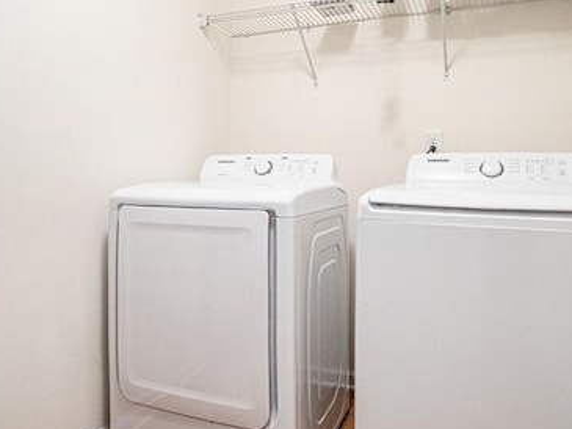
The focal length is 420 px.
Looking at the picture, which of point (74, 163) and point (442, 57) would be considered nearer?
point (74, 163)

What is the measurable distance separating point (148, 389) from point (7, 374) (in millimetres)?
399

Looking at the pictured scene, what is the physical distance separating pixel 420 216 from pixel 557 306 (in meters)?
0.36

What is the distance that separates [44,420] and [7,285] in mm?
459

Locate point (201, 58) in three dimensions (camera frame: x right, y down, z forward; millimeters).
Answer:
(-408, -766, 2020)

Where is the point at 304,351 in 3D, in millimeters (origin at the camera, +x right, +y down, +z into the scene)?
(62, 413, 1357)

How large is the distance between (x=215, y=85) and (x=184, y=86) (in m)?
0.26

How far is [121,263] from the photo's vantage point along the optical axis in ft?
4.83

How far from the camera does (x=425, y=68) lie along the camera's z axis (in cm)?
186

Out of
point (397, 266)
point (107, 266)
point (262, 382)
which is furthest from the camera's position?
point (107, 266)

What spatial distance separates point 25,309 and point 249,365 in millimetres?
686

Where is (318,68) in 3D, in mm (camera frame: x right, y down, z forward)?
(169, -742, 2061)

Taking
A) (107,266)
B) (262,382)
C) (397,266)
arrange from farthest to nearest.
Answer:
(107,266) → (262,382) → (397,266)

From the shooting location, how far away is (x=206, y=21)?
1.99 metres

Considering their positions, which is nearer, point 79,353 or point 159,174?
point 79,353

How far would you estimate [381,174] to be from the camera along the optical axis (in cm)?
197

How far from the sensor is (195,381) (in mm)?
1397

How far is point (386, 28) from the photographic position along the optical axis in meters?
1.92

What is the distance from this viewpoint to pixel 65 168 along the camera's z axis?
1401mm

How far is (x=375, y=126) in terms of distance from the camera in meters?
1.97

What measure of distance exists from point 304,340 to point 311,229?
1.12 feet

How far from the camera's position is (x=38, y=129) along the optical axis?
1311 millimetres

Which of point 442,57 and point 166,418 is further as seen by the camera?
point 442,57
